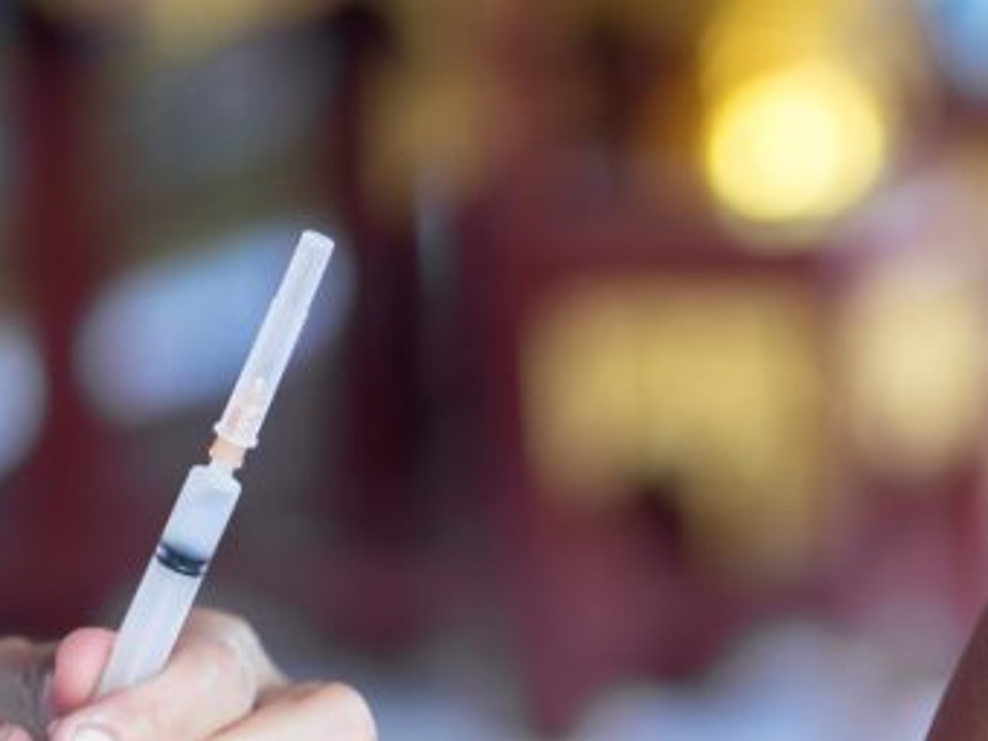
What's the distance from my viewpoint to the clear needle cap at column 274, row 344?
About 73.0 cm.

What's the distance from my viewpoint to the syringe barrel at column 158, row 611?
About 76.1 cm.

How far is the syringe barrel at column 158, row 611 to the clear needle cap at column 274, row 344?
About 6.4 cm.

